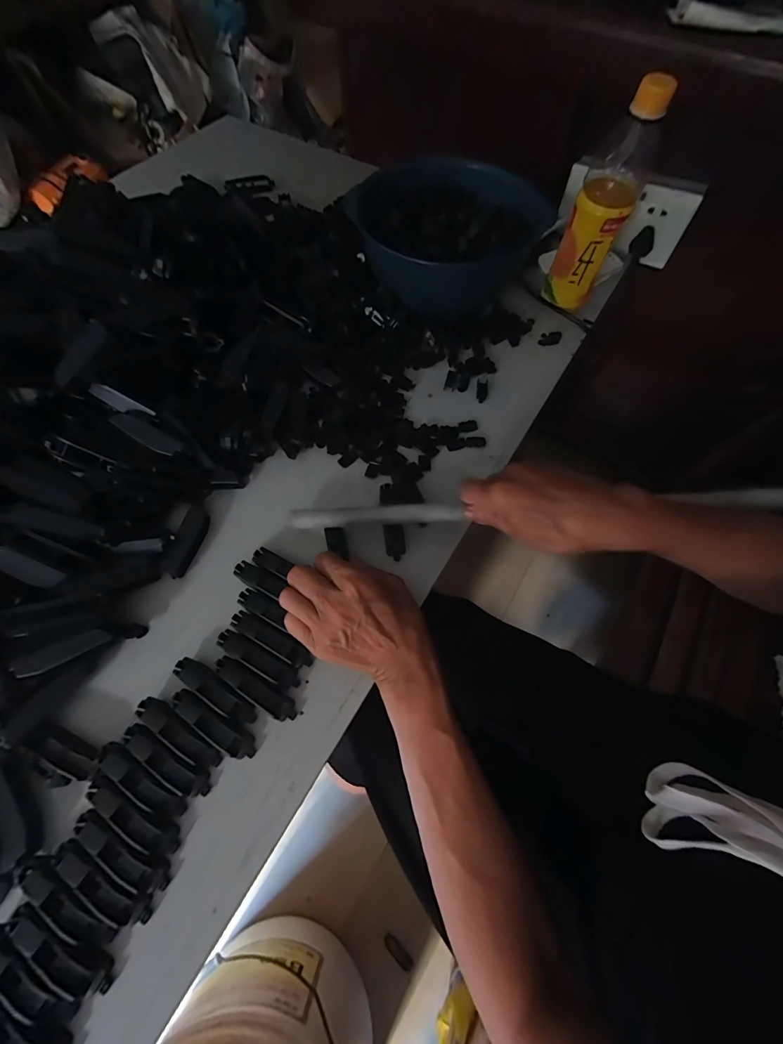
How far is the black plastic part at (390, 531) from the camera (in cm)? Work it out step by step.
Edge pixels: (389, 483), (395, 561)
True size ≈ 7.7 cm
Size in pixels = sqrt((395 - 389)^2 + (561 - 483)^2) = 78 px
Focal length ≈ 390 px
Depth = focal length * true size / size in pixels = 390 * 7.7 / 78 = 38.5 cm
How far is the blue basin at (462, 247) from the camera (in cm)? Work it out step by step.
Edge pixels: (344, 211), (553, 211)
True size ≈ 25.9 cm
Size in pixels = 553 - 344 = 209 px
Depth = focal length * true size / size in pixels = 390 * 25.9 / 209 = 48.3 cm
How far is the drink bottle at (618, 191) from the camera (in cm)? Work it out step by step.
Edge pixels: (662, 73), (558, 307)
True size ≈ 28.0 cm
Size in pixels = sqrt((662 - 558)^2 + (307 - 73)^2) = 256 px
Depth = focal length * true size / size in pixels = 390 * 28.0 / 256 = 42.7 cm
